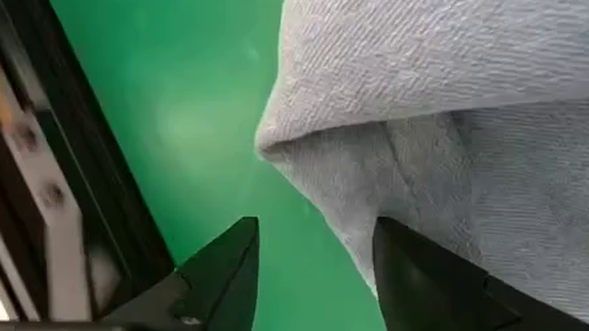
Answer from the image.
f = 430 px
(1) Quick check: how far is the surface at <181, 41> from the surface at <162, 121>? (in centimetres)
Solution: 2.8 cm
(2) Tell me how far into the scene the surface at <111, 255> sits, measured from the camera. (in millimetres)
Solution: 142 mm
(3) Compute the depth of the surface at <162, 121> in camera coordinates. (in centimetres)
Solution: 14.5 cm
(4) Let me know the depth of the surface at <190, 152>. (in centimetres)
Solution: 14.5 cm
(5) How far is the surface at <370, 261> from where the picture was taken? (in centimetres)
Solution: 12.1 cm
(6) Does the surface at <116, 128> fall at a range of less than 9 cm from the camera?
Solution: Nope
